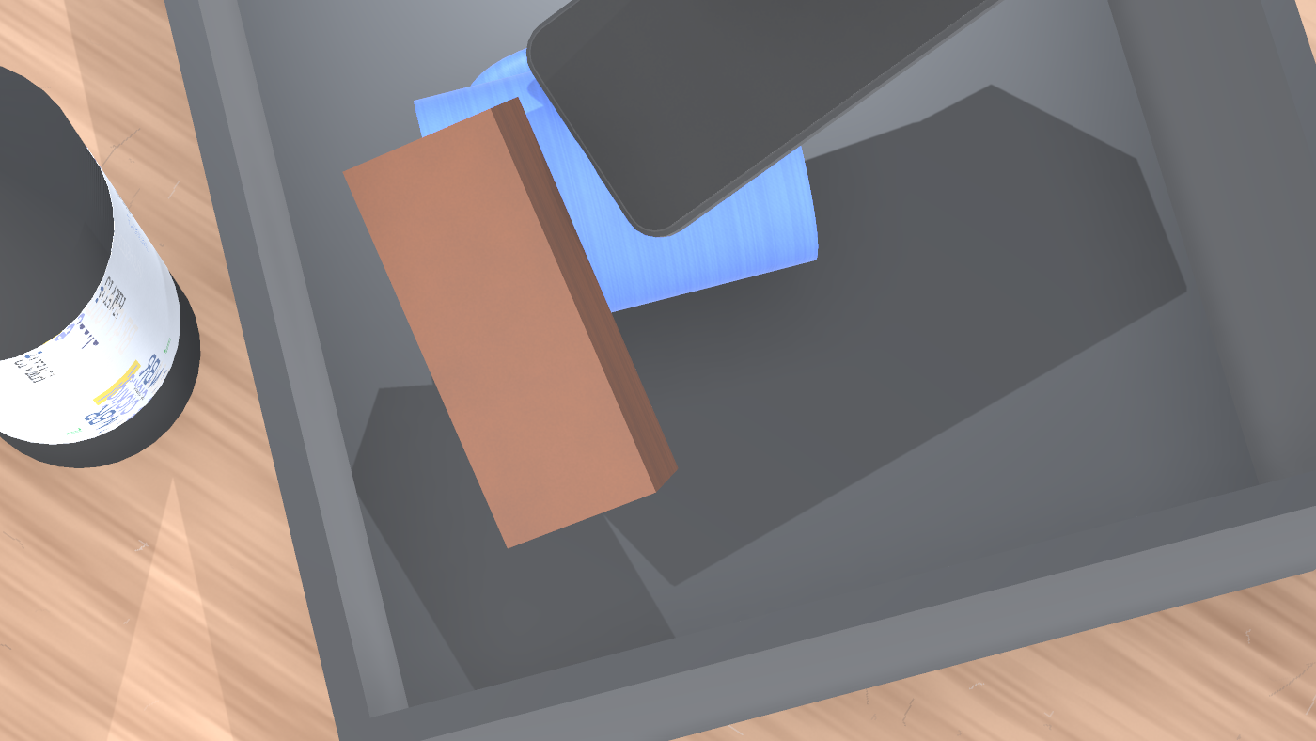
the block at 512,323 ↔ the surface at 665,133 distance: 8 centimetres
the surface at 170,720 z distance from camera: 93 centimetres
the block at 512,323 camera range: 85 centimetres
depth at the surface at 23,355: 80 centimetres
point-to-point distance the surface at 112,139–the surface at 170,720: 19 centimetres
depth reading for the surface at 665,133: 87 centimetres
